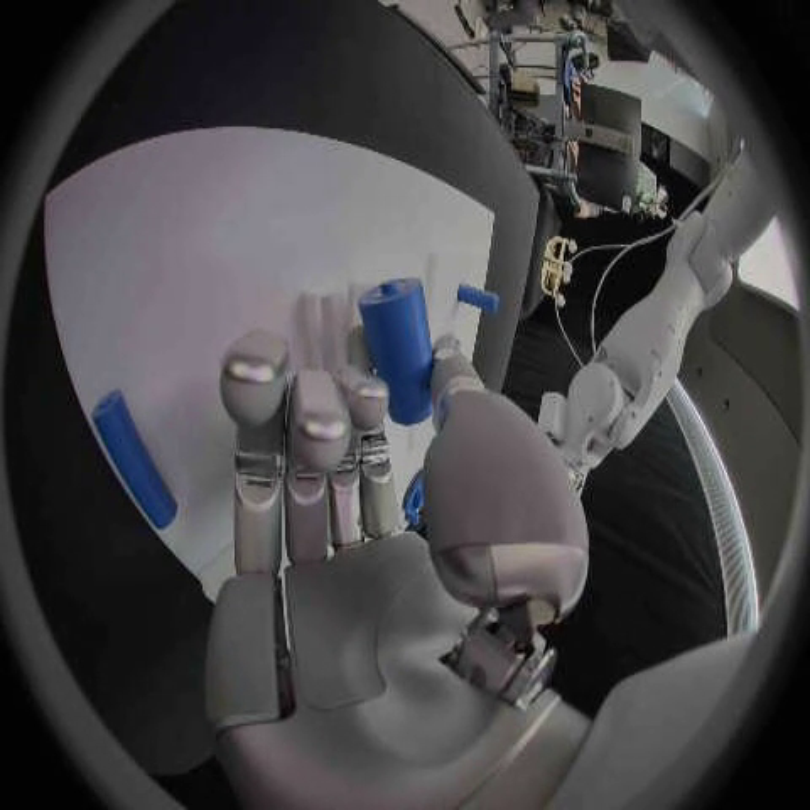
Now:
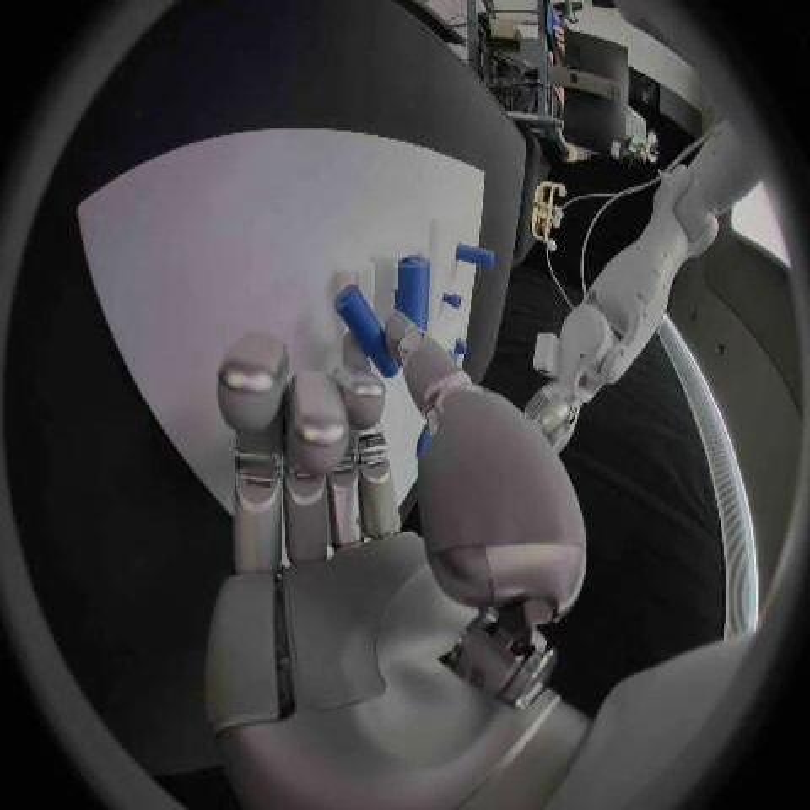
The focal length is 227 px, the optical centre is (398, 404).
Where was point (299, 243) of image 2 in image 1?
[266, 254]
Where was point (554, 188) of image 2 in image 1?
[565, 243]
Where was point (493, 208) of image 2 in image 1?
[502, 253]
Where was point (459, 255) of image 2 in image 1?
[461, 296]
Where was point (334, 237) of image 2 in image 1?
[310, 252]
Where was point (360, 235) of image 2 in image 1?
[341, 255]
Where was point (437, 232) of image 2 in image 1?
[437, 266]
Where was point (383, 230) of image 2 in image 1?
[371, 254]
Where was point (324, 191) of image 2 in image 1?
[301, 200]
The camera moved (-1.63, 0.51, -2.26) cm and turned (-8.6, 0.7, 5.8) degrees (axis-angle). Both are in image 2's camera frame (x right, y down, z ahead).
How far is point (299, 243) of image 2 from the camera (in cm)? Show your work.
Match in image 1: (266, 254)
Lens distortion: too large to triangulate
Depth ≈ 9.6 cm
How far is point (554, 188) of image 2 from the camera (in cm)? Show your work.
Match in image 1: (565, 243)
Lens distortion: too large to triangulate
Depth ≈ 104.9 cm
